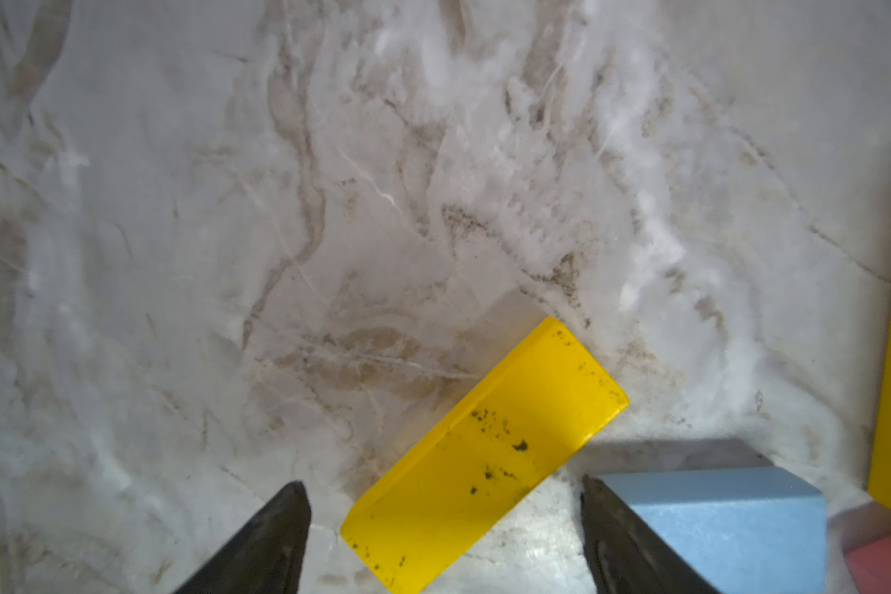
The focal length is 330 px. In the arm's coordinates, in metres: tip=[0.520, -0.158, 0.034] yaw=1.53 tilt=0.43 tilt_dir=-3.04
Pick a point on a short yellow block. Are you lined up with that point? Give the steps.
Short yellow block: at (488, 446)
Spot straight below the gripper: (445, 488)
Gap right in the picture ≈ 0.012 m
Gap up in the picture ≈ 0.013 m
Picture right, in the arm's axes = (cos(yaw), sin(yaw)) = (cos(1.53), sin(1.53)) = (0.041, 0.999)
Picture up, in the arm's axes = (-sin(yaw), cos(yaw)) = (-0.999, 0.041)
Move = gap right · picture right + gap up · picture up = 0.012 · (0.041, 0.999) + 0.013 · (-0.999, 0.041) = (-0.012, 0.013) m
Target = tip + move = (0.520, -0.158) + (-0.012, 0.013) = (0.508, -0.145) m
Distance to move = √((-0.012)² + 0.013²) = 0.018 m
Lined up (within 0.02 m)? 0.018 < 0.02, so yes
